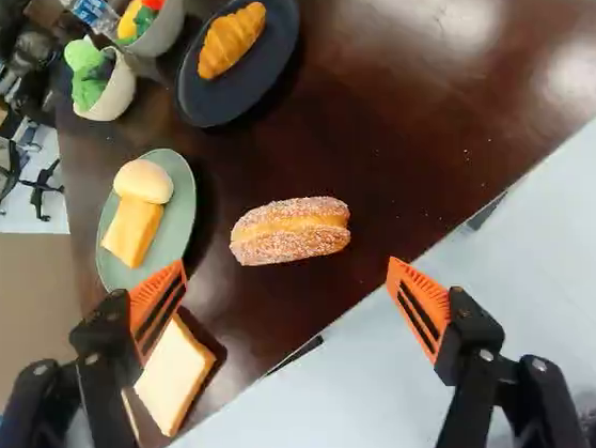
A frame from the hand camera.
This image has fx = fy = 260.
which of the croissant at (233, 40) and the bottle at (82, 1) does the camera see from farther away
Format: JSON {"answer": "bottle"}
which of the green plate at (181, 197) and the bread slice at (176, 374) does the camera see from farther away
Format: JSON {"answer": "green plate"}
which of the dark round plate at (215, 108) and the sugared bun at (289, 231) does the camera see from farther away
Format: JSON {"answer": "dark round plate"}
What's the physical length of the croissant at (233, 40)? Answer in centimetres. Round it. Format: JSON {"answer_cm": 14}
